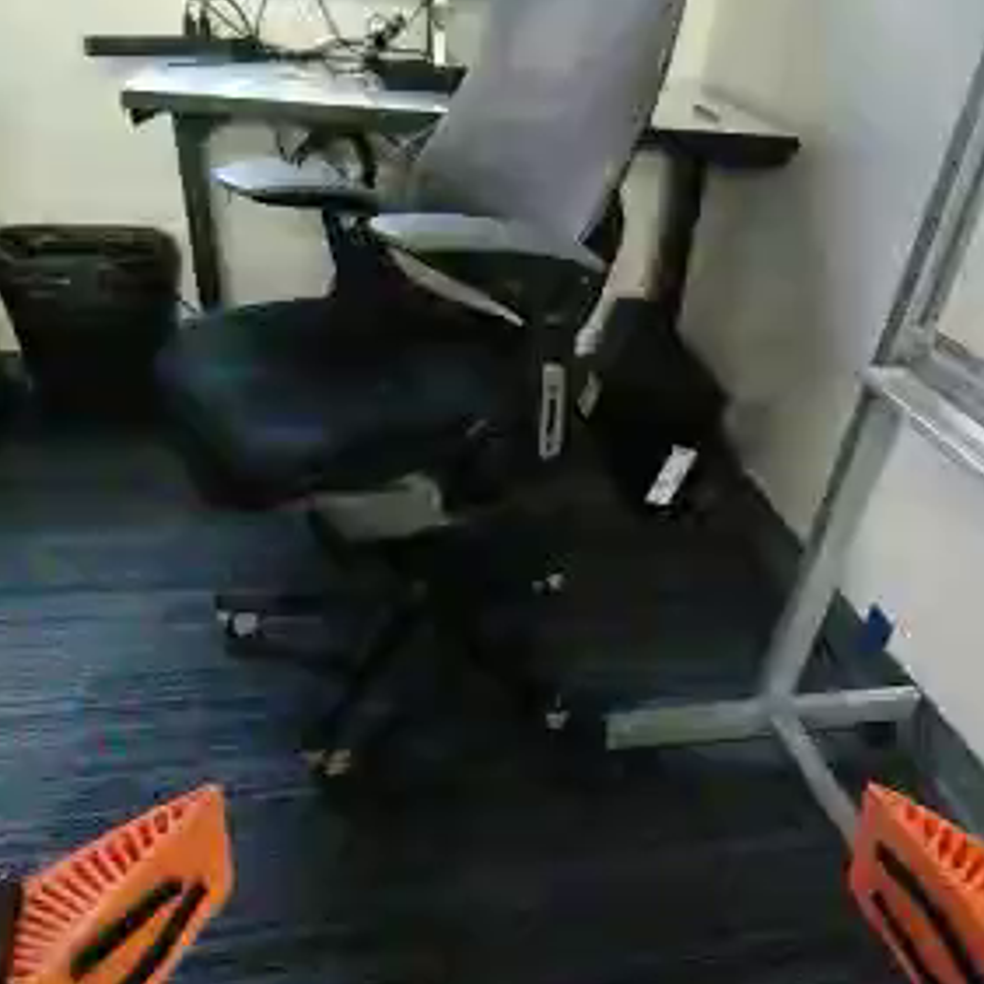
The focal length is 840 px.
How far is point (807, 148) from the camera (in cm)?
164.0
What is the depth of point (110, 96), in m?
1.803
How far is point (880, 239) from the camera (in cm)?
145.0
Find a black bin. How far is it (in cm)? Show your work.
Pixel: (85, 320)
Opposite edges: (80, 225), (80, 421)
Size in pixels = 421 - 225 = 196 px
True size ≈ 44.9 cm
Depth = focal length * true size / size in pixels = 840 * 44.9 / 196 = 192.4 cm
